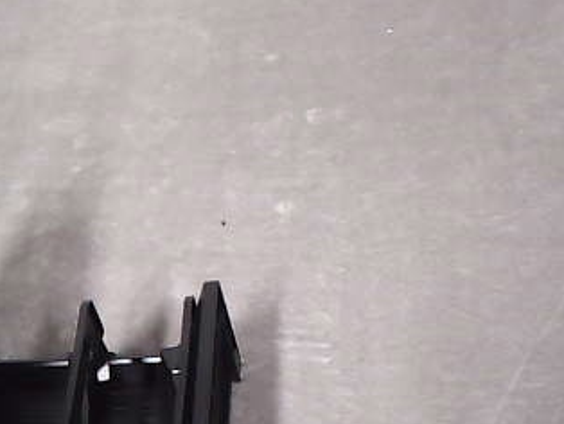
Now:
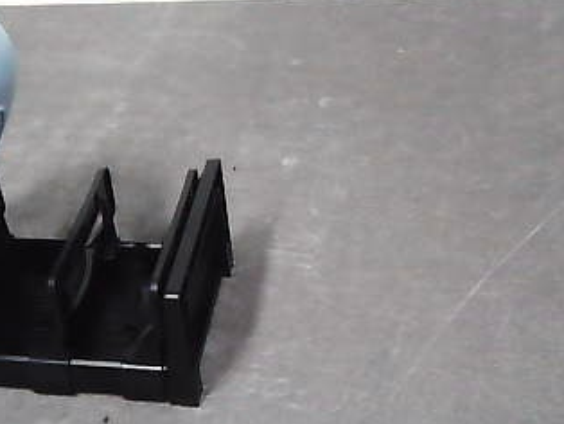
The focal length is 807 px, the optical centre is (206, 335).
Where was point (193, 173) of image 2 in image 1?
[190, 301]
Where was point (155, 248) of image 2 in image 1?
[154, 365]
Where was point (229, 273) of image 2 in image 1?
[239, 378]
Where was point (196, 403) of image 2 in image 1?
out of view
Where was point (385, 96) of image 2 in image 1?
[380, 101]
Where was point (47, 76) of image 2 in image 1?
out of view
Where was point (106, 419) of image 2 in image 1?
out of view
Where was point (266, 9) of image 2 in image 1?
out of view
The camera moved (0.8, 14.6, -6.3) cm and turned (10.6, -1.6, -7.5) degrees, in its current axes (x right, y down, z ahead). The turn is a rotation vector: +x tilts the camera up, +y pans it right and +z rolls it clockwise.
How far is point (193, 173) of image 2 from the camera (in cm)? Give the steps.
Same point in image 1: (190, 301)
Lens distortion: small
Without the rotation = (190, 301) rotated by (-10.6, 1.6, 7.5) degrees = (207, 450)
Shift in y = 450 - 173 = 277 px
Pixels from centre = 450 - 335 = 115 px
Depth = (focal length * move down - pixels from centre * move ahead) / shift = (807 * 14.6 - 115 * (-6.3)) / 277 = (11782.2 - (-724.5)) / 277 = 12506.7 / 277 = 45.2 cm
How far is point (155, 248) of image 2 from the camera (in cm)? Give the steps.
Same point in image 1: (154, 365)
Lens distortion: small
Without the rotation = (154, 365) rotated by (-10.6, 1.6, 7.5) degrees = (162, 511)
Shift in y = 511 - 248 = 263 px
Pixels from centre = 511 - 335 = 176 px
Depth = (focal length * move down - pixels from centre * move ahead) / shift = (807 * 14.6 - 176 * (-6.3)) / 263 = (11782.2 - (-1108.8)) / 263 = 12891 / 263 = 49.0 cm
